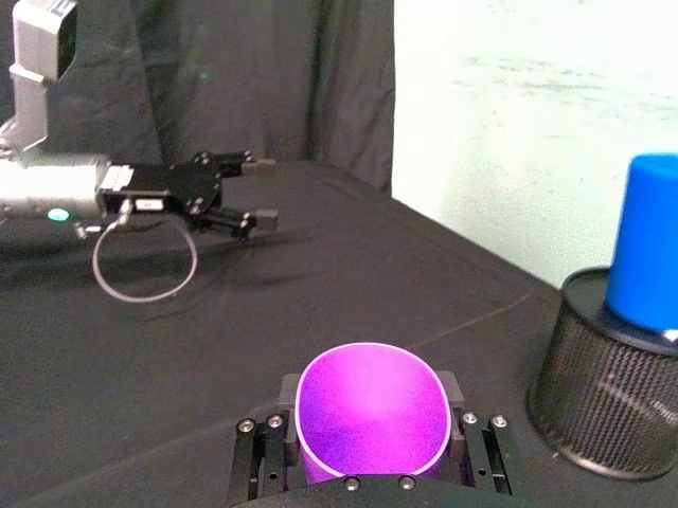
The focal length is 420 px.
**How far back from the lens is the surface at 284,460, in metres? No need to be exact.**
0.13

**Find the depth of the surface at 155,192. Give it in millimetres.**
359

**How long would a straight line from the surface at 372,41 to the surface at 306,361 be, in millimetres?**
735

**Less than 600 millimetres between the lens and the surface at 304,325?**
Yes

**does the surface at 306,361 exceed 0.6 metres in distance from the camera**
No

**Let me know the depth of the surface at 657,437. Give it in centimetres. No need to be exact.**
23

